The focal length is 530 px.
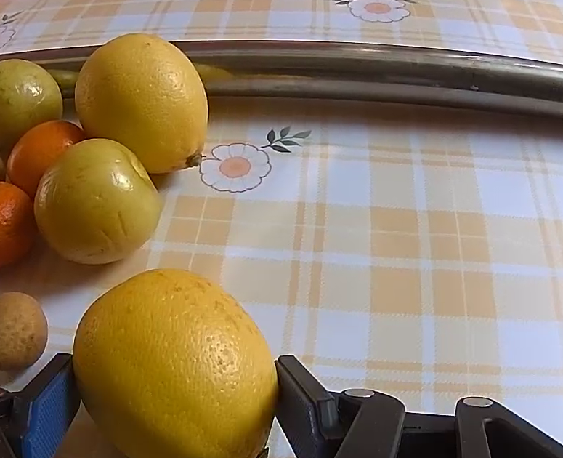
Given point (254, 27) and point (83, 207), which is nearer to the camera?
point (83, 207)

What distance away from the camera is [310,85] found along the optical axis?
0.814 feet

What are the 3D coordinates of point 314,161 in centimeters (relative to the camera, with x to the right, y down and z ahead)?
(1.5, -3.0, 23.8)

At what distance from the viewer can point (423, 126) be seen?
25.0 centimetres

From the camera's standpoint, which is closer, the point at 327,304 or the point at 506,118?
the point at 327,304

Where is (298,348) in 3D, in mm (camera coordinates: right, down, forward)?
(6, 41, 184)

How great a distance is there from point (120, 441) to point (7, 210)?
0.12m

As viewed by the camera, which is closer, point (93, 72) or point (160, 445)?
point (160, 445)

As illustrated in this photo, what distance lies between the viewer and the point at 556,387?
17.0 centimetres

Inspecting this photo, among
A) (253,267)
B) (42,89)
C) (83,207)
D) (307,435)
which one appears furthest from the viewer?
(42,89)

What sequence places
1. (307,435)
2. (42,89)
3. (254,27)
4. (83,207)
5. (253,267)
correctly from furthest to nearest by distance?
1. (254,27)
2. (42,89)
3. (253,267)
4. (83,207)
5. (307,435)

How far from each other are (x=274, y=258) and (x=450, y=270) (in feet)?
0.22

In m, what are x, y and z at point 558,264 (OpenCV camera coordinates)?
(0.114, 0.014, 0.201)

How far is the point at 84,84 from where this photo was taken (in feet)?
0.69

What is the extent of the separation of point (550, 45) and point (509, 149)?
0.388 ft

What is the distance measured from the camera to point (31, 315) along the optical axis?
17.1cm

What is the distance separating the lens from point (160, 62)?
0.20 meters

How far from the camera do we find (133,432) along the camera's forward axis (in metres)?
0.11

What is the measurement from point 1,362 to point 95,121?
0.335 feet

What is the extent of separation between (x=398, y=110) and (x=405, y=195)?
2.13 inches

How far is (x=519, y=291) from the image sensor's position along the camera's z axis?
194 mm

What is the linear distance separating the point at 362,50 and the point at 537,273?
0.410 feet

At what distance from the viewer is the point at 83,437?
0.527ft
